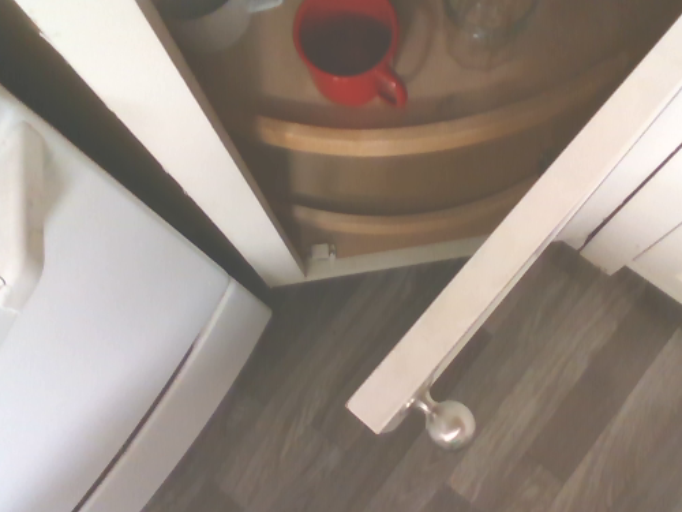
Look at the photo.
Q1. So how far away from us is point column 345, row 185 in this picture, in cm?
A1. About 102.8 cm.

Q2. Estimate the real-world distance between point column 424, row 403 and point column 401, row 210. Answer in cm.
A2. About 65.1 cm.

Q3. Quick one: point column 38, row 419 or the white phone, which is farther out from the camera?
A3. No white phone in view.

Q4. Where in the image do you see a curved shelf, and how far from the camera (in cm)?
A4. column 400, row 134, 74.0 cm

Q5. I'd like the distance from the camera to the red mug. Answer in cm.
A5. About 75.5 cm.

